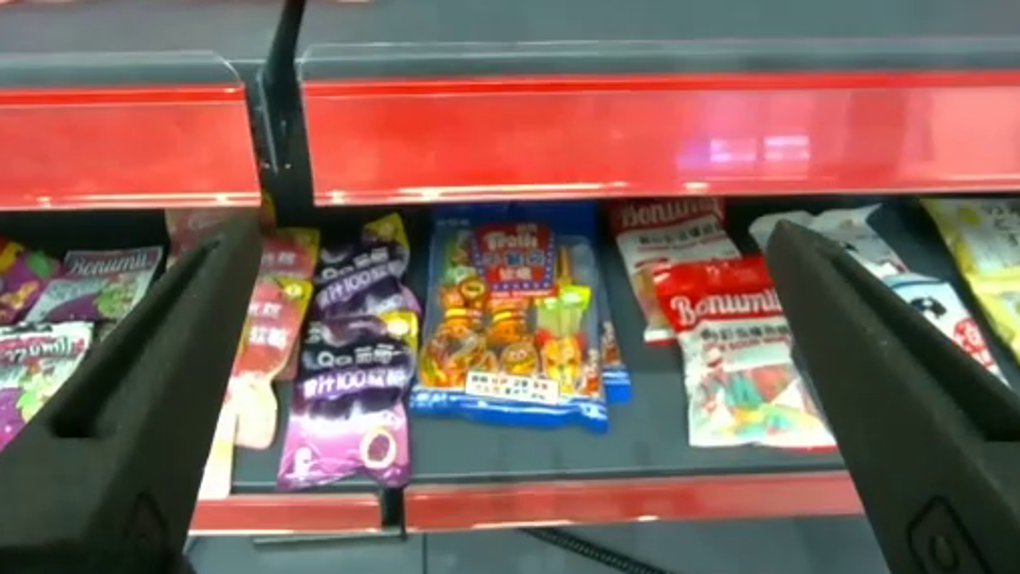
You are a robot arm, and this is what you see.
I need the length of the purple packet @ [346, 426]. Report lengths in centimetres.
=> I'd put the purple packet @ [346, 426] at 13.2 cm.
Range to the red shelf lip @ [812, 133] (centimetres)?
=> Roughly 20.6 cm from the viewpoint.
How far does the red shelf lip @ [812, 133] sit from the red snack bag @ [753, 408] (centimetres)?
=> Close to 35.7 cm.
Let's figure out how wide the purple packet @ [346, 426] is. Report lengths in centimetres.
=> Just about 8.9 cm.
